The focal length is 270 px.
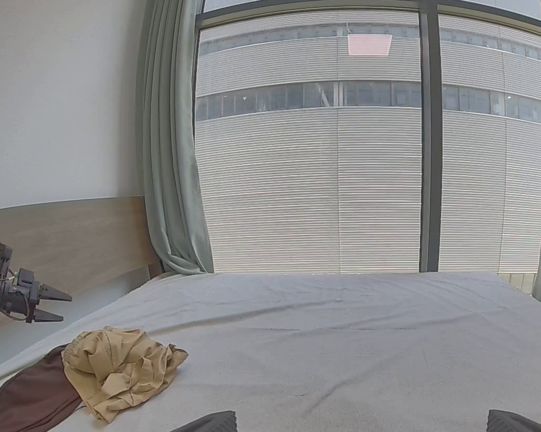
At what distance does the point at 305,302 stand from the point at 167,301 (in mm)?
618

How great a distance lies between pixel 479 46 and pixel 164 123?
1.892m

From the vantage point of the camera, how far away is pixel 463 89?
4.134 ft

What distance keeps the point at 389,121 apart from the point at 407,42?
546 millimetres

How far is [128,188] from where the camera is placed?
5.271 ft

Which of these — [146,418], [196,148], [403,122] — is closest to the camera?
[146,418]

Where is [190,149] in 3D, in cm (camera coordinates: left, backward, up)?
(46.8, -164.9, 38.9)

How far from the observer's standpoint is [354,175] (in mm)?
1533

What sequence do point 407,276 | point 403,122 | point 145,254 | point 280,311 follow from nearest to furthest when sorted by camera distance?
point 280,311, point 407,276, point 403,122, point 145,254

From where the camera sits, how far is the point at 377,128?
1.490m

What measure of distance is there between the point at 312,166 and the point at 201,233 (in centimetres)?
75.8

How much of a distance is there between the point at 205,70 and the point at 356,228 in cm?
140.5

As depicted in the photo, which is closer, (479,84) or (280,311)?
(280,311)

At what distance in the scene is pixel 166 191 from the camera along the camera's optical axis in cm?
161.9

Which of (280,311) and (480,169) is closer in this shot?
(280,311)

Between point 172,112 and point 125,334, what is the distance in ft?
4.216

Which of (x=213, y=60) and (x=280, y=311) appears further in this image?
(x=213, y=60)

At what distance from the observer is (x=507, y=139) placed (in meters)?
1.175

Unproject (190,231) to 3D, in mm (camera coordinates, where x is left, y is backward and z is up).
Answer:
(466, -1641, -82)

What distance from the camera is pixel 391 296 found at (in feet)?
3.136

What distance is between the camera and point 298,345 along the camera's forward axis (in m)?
0.679

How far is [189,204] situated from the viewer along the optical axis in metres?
1.634

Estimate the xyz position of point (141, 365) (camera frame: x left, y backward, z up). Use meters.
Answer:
(0.329, -0.586, -0.327)
